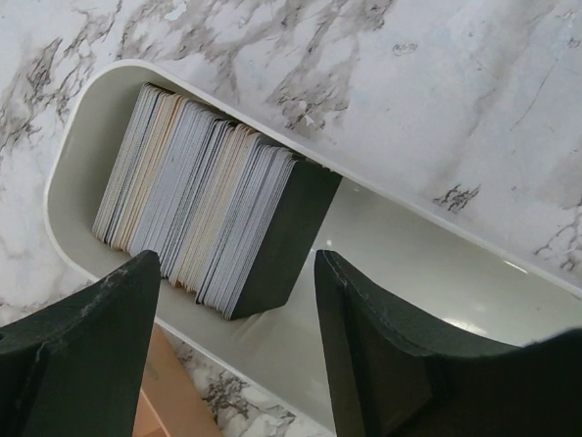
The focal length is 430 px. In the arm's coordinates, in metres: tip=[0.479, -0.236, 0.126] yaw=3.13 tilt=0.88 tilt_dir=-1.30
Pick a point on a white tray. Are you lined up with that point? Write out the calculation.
White tray: pixel (488, 292)
Spot straight below the gripper: (285, 240)
Offset right in the picture ≈ 0.099 m
Offset up in the picture ≈ -0.028 m
Picture right, in the arm's axes = (cos(yaw), sin(yaw)) = (cos(3.13), sin(3.13)) = (-1.000, 0.012)
Picture up, in the arm's axes = (-sin(yaw), cos(yaw)) = (-0.012, -1.000)
Move = offset right × picture right + offset up × picture up = 0.099 × (-1.000, 0.012) + (-0.028) × (-0.012, -1.000) = (-0.099, 0.029) m
Target = tip + move = (0.479, -0.236) + (-0.099, 0.029) = (0.380, -0.207) m
Length of the move = √((-0.099)² + 0.029²) = 0.103 m
Lined up (within 0.02 m)? 0.103 ≥ 0.02, so no
